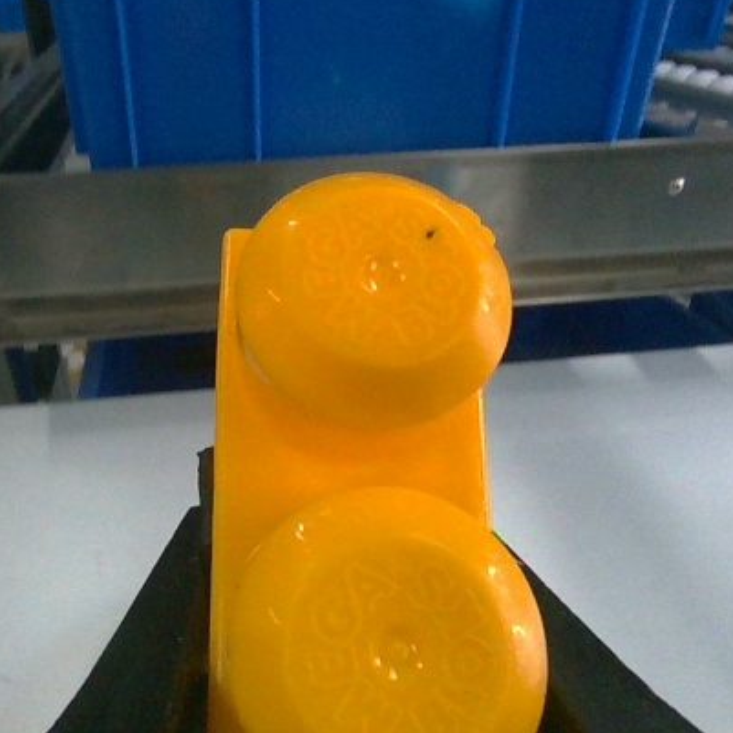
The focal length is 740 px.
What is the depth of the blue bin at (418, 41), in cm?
38.4
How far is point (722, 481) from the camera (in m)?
0.45
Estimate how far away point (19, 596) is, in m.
0.39
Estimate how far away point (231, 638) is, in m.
0.07
